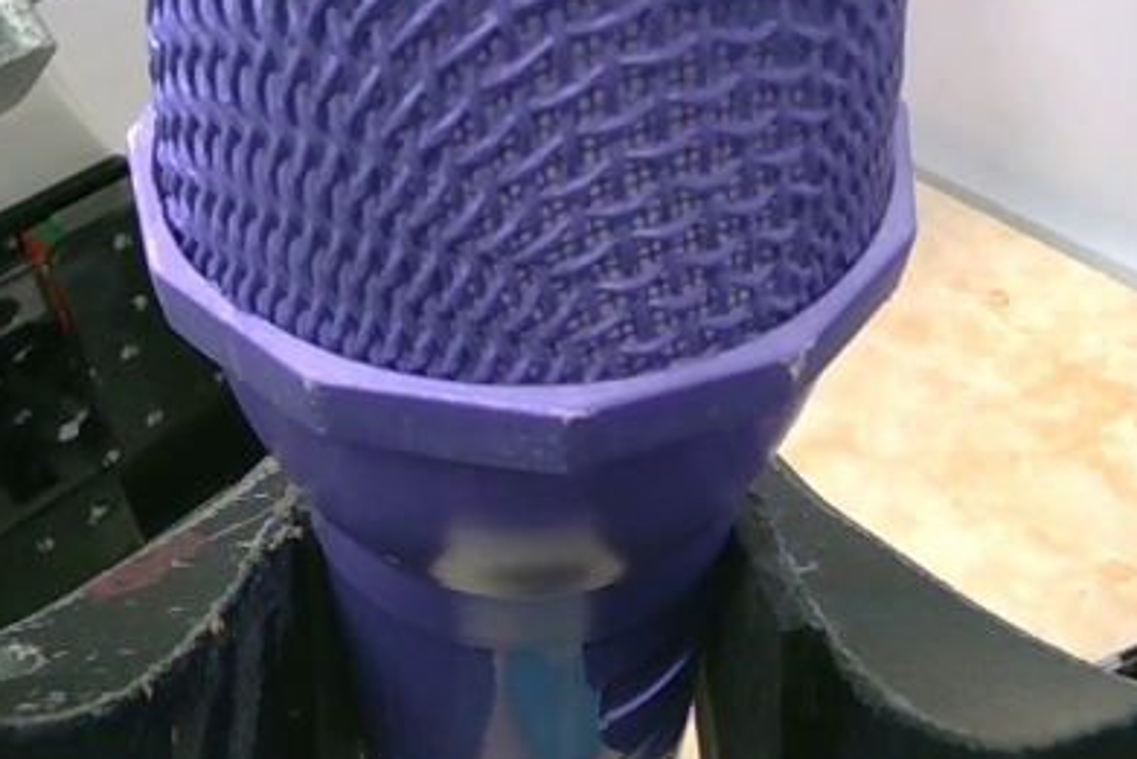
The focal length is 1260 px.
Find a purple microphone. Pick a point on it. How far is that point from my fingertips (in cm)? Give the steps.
Where the fingertips would meet: at (534, 423), depth: about 14.9 cm
Purple microphone: at (519, 141), depth: about 6.8 cm
Ahead = object depth - fingertip depth = 6.8 - 14.9 = -8.1 cm
Right of the fingertips: about 0.1 cm
Down from the fingertips: about -2.6 cm
Distance = sqrt(ahead^2 + right^2 + down^2) = sqrt((-8.1)^2 + 0.1^2 + (-2.6)^2) = 8.5 cm
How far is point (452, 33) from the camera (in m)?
0.066
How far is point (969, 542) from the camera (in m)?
0.584
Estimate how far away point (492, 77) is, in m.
0.066
